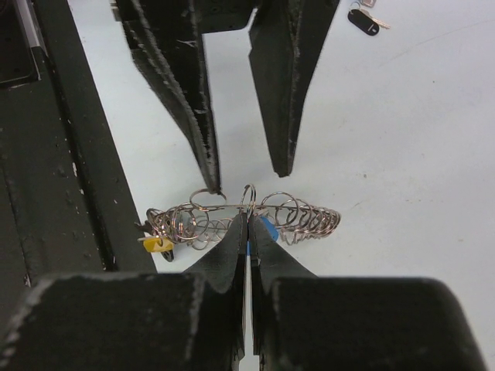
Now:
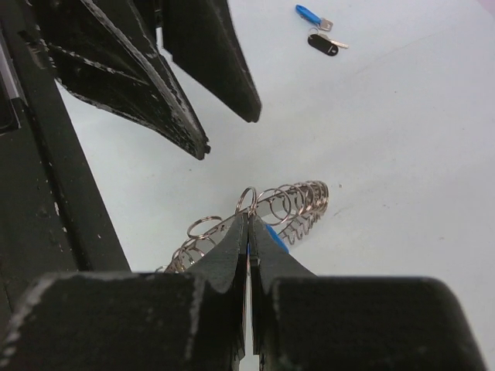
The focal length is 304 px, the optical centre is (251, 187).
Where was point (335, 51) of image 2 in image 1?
[375, 30]
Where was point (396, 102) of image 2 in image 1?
[433, 93]
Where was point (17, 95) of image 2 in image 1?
[37, 44]
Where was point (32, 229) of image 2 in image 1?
[48, 188]
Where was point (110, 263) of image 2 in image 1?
[125, 228]
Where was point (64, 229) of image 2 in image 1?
[81, 191]
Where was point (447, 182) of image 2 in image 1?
[474, 183]
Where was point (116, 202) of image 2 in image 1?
[135, 169]
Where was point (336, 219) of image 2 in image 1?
[356, 210]
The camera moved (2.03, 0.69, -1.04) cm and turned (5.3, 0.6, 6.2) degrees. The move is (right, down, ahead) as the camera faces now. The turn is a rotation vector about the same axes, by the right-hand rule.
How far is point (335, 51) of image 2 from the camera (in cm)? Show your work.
Same point in image 1: (375, 30)
Lens distortion: small
With the camera's turn undone = (375, 30) rotated by (-5.3, -0.6, -6.2) degrees = (351, 53)
Shift in x = 351 − 335 = 16 px
Pixels from centre = 351 − 251 = 100 px
Depth = (focal length × move right − pixels from centre × move ahead) / shift = (304 × 2.03 − 100 × (-1.04)) / 16 = (617.12 − (-104)) / 16 = 721.12 / 16 = 45.1 cm
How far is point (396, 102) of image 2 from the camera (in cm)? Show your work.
Same point in image 1: (433, 93)
Lens distortion: small
With the camera's turn undone = (433, 93) rotated by (-5.3, -0.6, -6.2) degrees = (415, 105)
Shift in x = 415 − 396 = 19 px
Pixels from centre = 415 − 251 = 164 px
Depth = (focal length × move right − pixels from centre × move ahead) / shift = (304 × 2.03 − 164 × (-1.04)) / 19 = (617.12 − (-170.56)) / 19 = 787.68 / 19 = 41.5 cm
